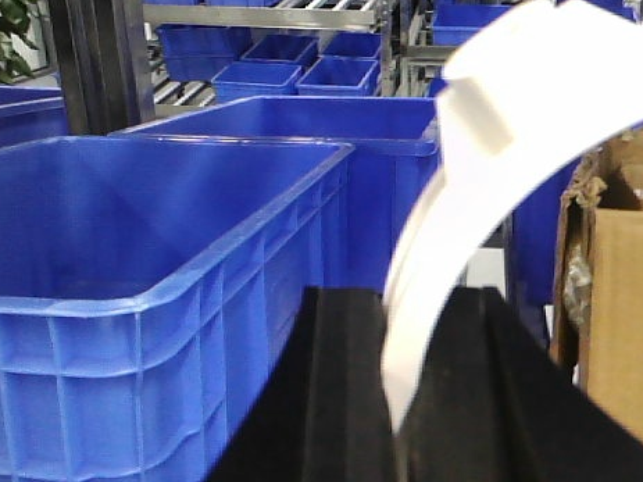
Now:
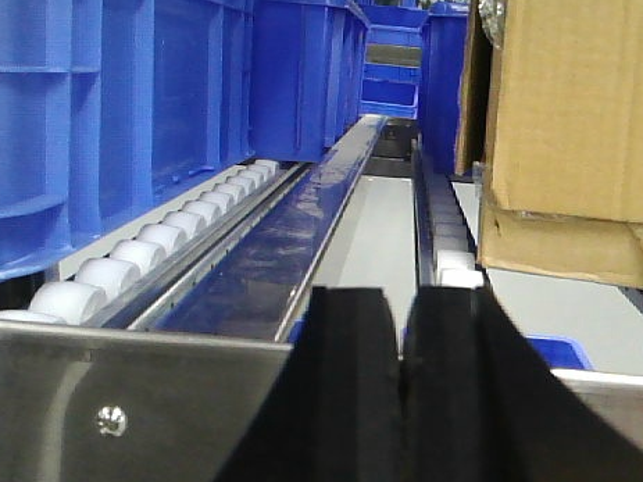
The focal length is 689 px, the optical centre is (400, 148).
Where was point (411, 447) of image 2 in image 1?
on the gripper
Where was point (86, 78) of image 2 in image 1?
[215, 404]
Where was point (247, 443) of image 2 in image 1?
on the gripper
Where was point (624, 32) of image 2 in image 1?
out of view
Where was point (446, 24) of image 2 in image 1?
hidden
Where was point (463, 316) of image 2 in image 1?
on the gripper
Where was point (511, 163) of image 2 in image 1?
hidden
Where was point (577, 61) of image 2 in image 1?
out of view
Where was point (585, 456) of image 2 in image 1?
on the gripper
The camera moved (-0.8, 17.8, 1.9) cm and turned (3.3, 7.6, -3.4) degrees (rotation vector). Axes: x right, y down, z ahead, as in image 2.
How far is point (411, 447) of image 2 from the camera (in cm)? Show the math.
Same point in image 1: it moves with the camera, so can't triangulate
Depth ≈ 7.6 cm
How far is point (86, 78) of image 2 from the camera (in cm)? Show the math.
Same point in image 1: (215, 404)
Lens distortion: small
With the camera's turn undone = (215, 404) rotated by (-3.3, -7.6, 3.4) degrees = (89, 449)
Shift in y = 449 - 78 = 371 px
Pixels from centre = 449 - 148 = 301 px
Depth = (focal length · move down - pixels from centre · move ahead) / shift = (689 · 17.8 - 301 · 1.9) / 371 = (12264.2 - 571.9) / 371 = 11692.3 / 371 = 31.5 cm
